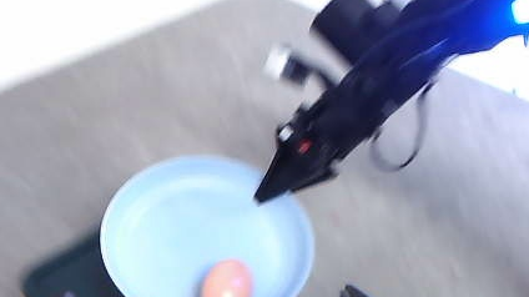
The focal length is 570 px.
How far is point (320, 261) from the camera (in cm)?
65.5
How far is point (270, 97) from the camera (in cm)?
91.4
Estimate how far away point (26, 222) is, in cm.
68.3
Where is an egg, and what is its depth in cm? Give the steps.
Pixel: (226, 292)
Edge pixels: (201, 291), (251, 291)
Size in pixels = 251 - 201 = 50 px
True size ≈ 4.9 cm
Distance from the camera = focal length * true size / size in pixels = 570 * 4.9 / 50 = 55.9 cm
